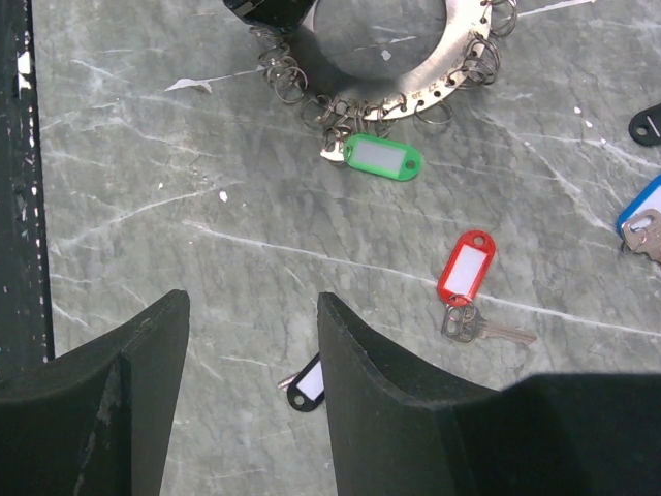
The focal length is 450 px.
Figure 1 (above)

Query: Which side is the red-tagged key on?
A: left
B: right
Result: B
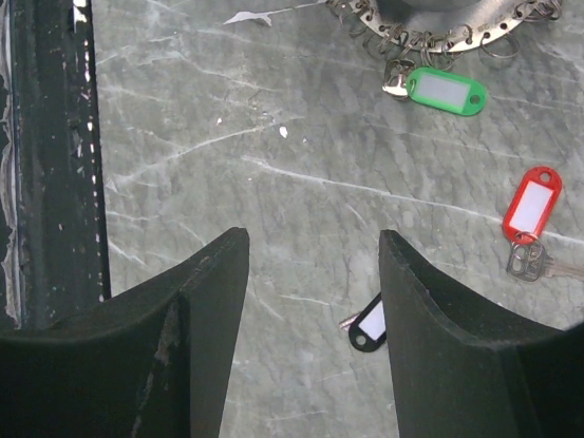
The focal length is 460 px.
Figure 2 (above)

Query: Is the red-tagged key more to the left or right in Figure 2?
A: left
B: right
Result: B
